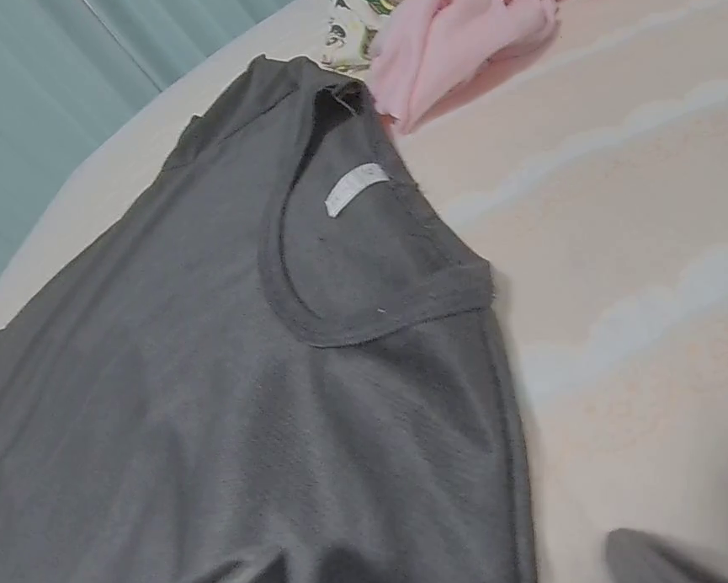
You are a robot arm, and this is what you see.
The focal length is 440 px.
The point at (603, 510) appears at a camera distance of seventy-two millimetres.
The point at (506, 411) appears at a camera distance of ninety-six millimetres.
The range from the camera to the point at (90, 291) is three hundred twenty millimetres.
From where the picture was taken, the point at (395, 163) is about one hundred ninety-six millimetres away.
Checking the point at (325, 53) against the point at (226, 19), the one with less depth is the point at (325, 53).
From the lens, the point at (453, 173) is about one hundred seventy-three millimetres away.
